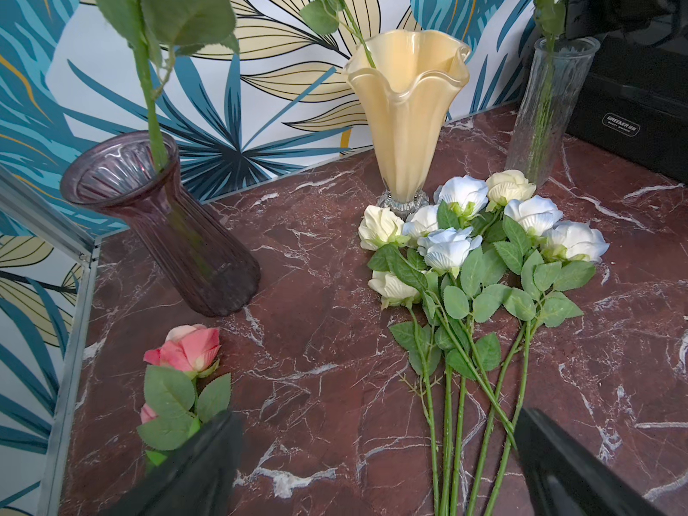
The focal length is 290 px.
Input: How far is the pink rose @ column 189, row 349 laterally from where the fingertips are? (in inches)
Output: Left 8.7 inches
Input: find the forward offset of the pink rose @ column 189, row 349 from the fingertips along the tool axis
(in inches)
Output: 7.6 inches
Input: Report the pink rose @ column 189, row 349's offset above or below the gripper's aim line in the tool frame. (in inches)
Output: Down 6.1 inches
